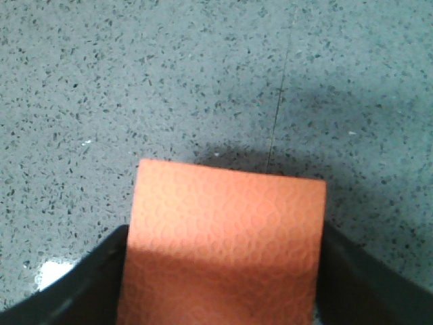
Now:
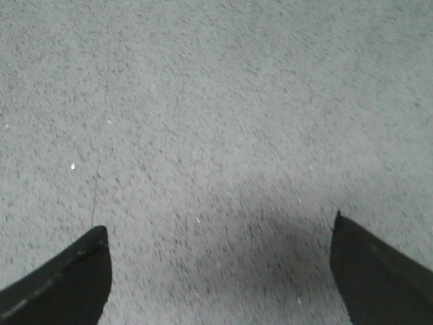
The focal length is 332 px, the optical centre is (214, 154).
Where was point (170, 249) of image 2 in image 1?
out of view
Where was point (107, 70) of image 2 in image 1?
[287, 54]
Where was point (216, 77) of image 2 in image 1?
out of view
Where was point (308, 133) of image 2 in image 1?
out of view
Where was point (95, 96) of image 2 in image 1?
[257, 111]
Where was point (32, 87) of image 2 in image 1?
[137, 67]
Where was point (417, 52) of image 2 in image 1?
out of view
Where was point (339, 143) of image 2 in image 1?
out of view
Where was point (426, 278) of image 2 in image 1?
on the gripper
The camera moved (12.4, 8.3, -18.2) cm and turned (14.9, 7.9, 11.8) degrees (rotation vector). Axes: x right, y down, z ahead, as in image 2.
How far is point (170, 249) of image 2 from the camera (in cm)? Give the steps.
In image 1: out of view, so can't triangulate
Depth: about 29.4 cm
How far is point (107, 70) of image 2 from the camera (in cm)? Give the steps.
In image 1: (287, 54)
Lens distortion: small
Without the rotation = (287, 54) rotated by (-14.9, -7.9, -11.8) degrees = (226, 136)
Parallax in x = 226 - 107 = 119 px
Pixels from centre = 226 - 214 = 12 px
Depth = (focal length * move right - pixels from centre * move ahead) / parallax = (332 * 12.4 - 12 * (-18.2)) / 119 = (4116.8 - (-218.4)) / 119 = 4335.2 / 119 = 36.4 cm
